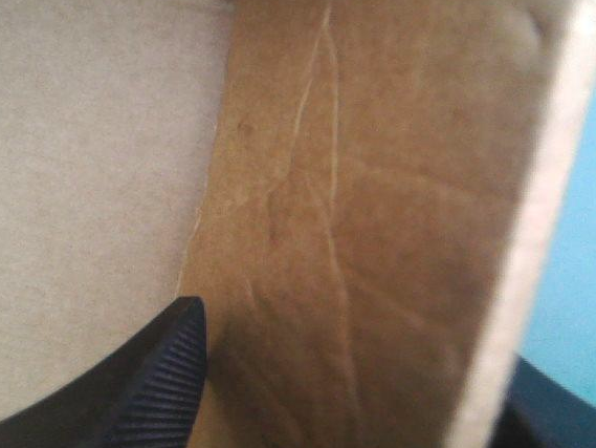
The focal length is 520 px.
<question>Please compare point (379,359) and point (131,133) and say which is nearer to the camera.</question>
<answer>point (379,359)</answer>
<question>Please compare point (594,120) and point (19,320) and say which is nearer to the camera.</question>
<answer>point (594,120)</answer>
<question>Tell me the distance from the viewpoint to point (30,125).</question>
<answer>16.5 centimeters</answer>
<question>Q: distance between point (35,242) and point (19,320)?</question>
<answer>2.7 centimeters</answer>
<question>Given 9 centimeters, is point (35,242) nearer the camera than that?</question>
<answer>no</answer>
